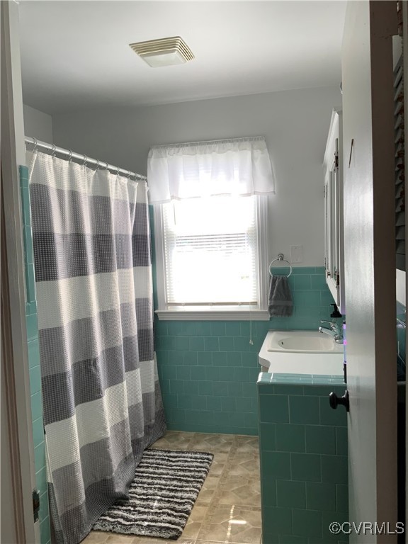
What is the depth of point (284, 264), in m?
3.350
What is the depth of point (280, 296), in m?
3.281
